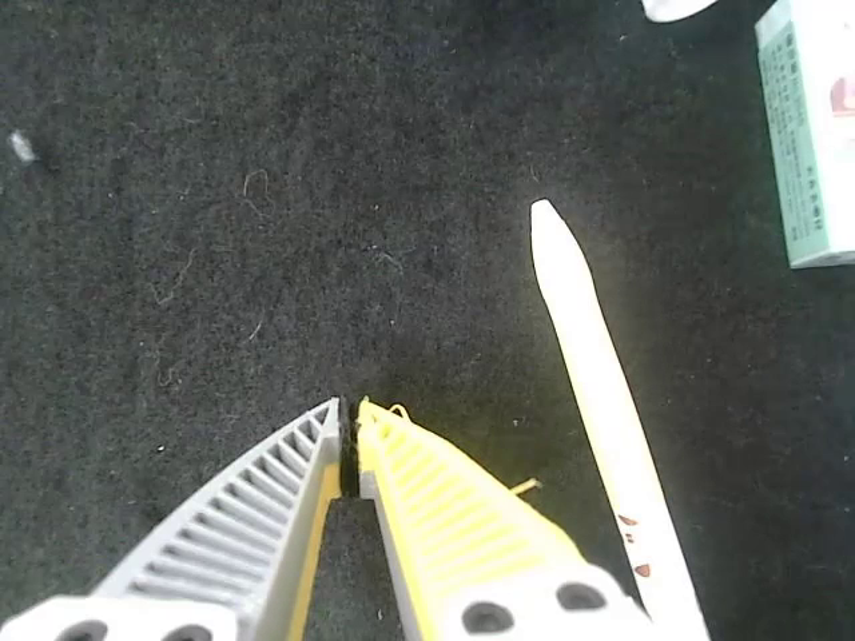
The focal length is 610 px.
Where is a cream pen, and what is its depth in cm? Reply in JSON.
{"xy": [601, 387], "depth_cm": 15.4}
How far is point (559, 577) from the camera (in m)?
0.08
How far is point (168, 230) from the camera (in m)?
0.18
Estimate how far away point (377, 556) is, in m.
0.17
